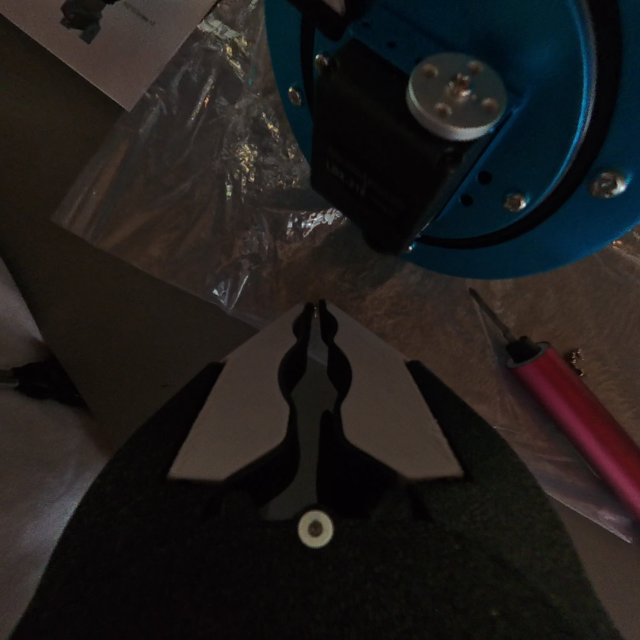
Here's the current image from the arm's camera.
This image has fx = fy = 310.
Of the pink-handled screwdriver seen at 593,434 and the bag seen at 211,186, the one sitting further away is the bag.
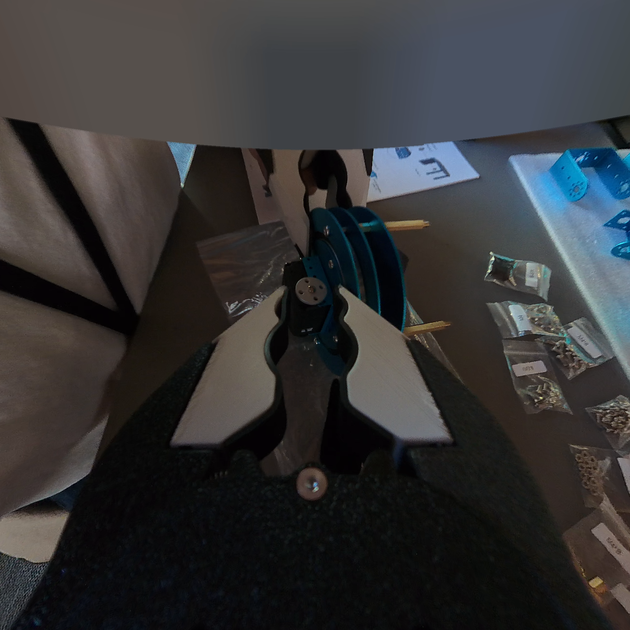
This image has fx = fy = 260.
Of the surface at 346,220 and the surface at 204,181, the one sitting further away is the surface at 204,181.
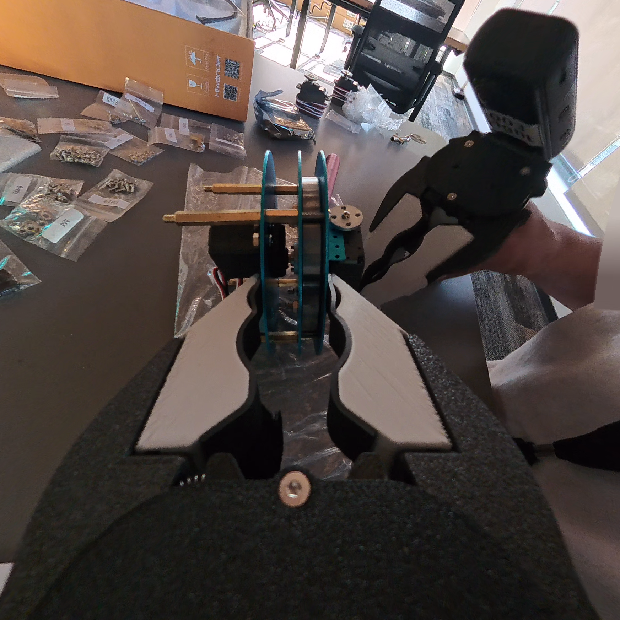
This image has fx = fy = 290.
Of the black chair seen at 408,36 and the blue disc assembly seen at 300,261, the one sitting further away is the black chair.
